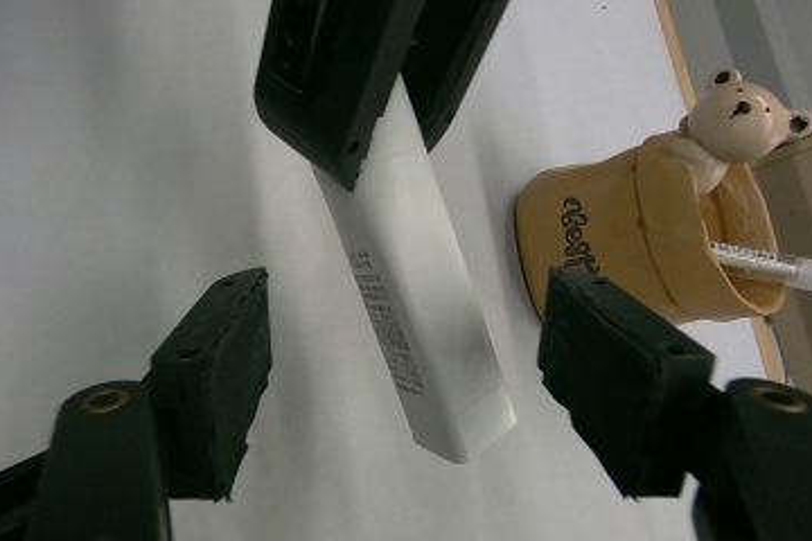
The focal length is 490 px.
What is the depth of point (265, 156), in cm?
16.7
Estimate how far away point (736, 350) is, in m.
0.332
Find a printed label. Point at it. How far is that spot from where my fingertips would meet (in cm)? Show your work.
Where the fingertips would meet: pixel (403, 298), depth: about 11.2 cm
Printed label: pixel (391, 332), depth: about 10.7 cm
Ahead = object depth - fingertip depth = 10.7 - 11.2 = -0.5 cm
Right of the fingertips: about -0.3 cm
Down from the fingertips: about 0.7 cm
Total distance = sqrt(ahead^2 + right^2 + down^2) = sqrt((-0.5)^2 + (-0.3)^2 + 0.7^2) = 0.9 cm
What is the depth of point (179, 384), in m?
0.064
